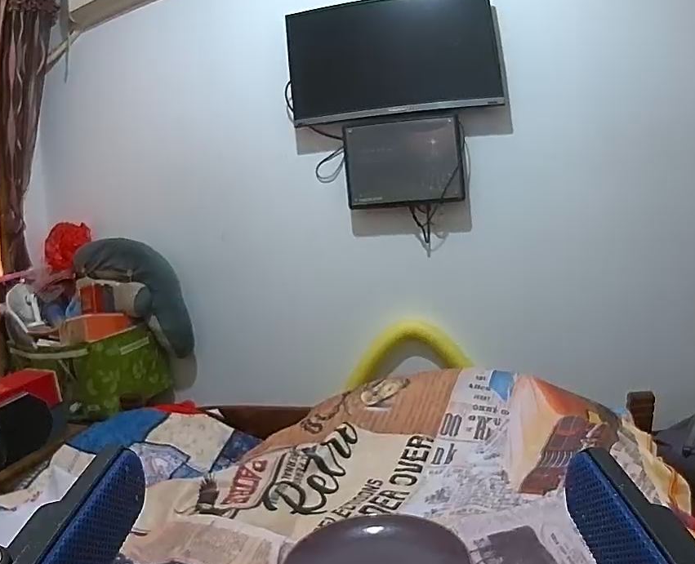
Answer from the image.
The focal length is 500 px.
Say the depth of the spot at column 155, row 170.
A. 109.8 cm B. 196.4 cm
B. 196.4 cm
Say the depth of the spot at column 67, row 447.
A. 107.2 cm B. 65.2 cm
A. 107.2 cm
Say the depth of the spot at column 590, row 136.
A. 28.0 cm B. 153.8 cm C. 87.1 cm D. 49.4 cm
B. 153.8 cm
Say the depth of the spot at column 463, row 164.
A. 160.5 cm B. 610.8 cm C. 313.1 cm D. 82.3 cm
A. 160.5 cm
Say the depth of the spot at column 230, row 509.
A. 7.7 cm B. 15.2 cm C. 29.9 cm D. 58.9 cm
D. 58.9 cm
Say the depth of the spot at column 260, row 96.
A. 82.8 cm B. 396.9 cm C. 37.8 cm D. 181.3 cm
D. 181.3 cm
